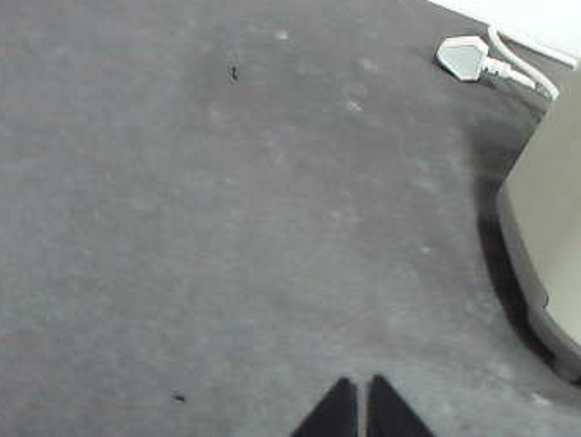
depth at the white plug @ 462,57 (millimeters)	598
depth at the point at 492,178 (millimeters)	483
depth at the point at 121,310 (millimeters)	290
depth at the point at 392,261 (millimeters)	373
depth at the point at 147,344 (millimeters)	281
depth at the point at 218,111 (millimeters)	427
